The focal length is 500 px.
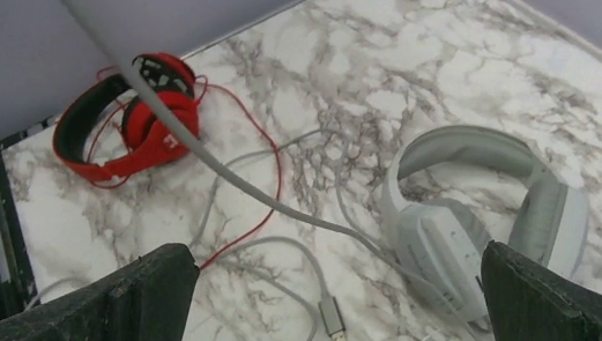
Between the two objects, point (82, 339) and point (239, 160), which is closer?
point (82, 339)

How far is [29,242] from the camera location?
0.61 meters

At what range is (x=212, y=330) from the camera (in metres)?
0.49

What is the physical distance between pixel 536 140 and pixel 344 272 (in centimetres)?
26.7

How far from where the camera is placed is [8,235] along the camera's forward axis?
624 mm

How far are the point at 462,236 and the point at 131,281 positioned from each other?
13.04 inches

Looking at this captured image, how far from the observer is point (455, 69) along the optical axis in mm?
642

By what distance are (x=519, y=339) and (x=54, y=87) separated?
788 millimetres

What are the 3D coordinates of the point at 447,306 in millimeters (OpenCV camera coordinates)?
(126, 117, 416)

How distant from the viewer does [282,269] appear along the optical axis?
1.700 feet

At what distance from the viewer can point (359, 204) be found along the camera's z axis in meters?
0.55

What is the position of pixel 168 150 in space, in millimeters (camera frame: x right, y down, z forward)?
(-153, -22, 606)

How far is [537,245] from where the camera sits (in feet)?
1.24

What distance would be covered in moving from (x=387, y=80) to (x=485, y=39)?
0.493 feet

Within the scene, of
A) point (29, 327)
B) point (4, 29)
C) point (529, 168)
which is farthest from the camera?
point (4, 29)

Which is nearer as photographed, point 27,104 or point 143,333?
point 143,333

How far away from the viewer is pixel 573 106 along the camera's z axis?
56.7 centimetres

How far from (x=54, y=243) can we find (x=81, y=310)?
566mm

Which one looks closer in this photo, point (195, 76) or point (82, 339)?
point (82, 339)

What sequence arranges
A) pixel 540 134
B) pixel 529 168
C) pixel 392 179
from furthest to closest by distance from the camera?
pixel 540 134, pixel 529 168, pixel 392 179

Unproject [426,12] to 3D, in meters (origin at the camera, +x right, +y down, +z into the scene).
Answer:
(0.186, -0.232, 0.726)

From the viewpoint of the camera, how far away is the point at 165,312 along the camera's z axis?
0.13 metres

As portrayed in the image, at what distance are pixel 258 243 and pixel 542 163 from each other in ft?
1.02
